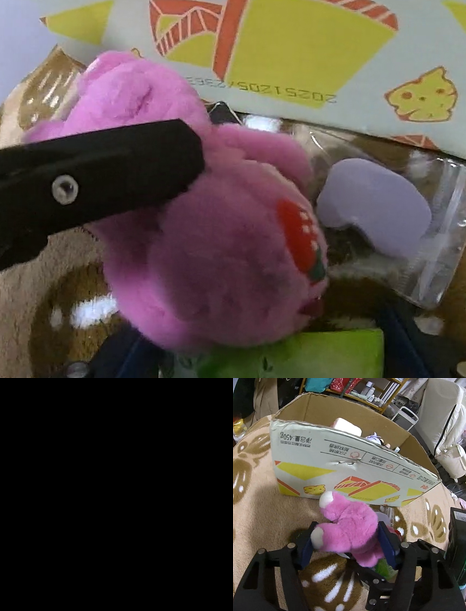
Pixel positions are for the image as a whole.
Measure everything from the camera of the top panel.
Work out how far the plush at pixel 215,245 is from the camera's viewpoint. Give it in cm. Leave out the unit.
7.4

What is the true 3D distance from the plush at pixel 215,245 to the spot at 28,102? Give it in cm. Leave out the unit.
29.4

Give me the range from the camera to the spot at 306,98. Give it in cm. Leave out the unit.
12.4

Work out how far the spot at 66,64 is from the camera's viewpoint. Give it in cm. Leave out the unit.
27.5

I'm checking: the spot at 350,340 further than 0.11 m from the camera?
no

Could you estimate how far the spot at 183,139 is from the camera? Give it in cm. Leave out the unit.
7.6

